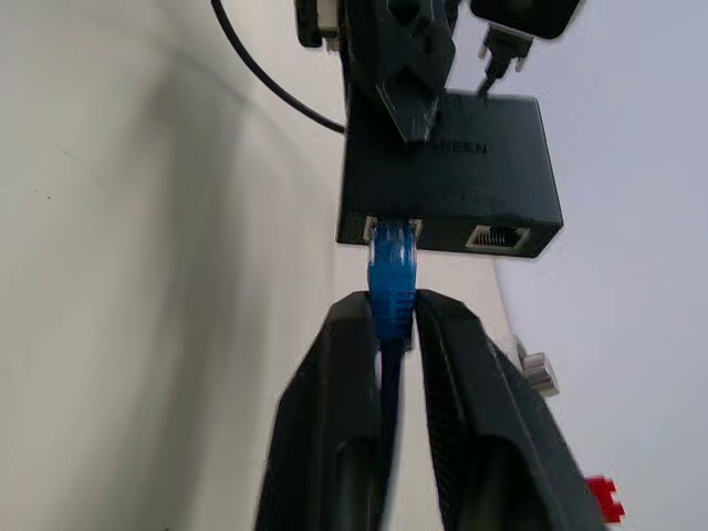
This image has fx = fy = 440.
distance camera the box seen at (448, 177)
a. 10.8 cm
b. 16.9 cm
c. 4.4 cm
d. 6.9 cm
a. 10.8 cm
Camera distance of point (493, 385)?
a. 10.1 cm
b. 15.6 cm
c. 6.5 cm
c. 6.5 cm
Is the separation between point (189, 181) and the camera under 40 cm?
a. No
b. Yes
b. Yes
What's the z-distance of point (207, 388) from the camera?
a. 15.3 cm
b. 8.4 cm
a. 15.3 cm
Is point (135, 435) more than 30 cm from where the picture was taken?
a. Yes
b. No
b. No
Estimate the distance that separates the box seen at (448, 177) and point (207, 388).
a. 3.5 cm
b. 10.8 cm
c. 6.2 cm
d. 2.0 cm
b. 10.8 cm
